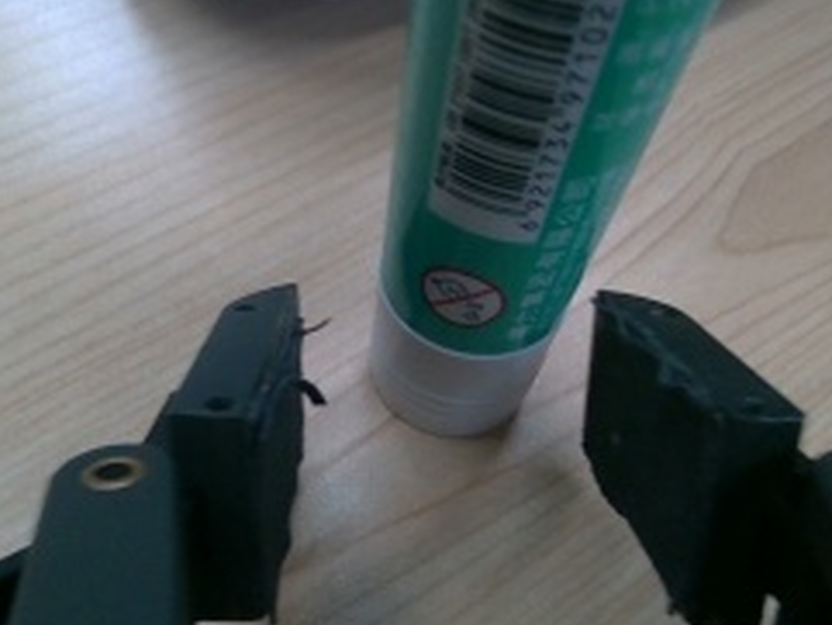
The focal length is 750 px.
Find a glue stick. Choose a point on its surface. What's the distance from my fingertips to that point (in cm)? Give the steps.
Where the fingertips would meet: pixel (441, 381), depth ≈ 11.2 cm
Glue stick: pixel (564, 8), depth ≈ 5.1 cm
Ahead = object depth - fingertip depth = 5.1 - 11.2 = -6.1 cm
Right of the fingertips ≈ 0.3 cm
Down from the fingertips ≈ -2.9 cm
Total distance = √(ahead² + right² + down²) = √((-6.1)² + 0.3² + (-2.9)²) = 6.8 cm
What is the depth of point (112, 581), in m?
0.05
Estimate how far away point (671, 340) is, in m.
0.08
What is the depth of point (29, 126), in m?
0.14
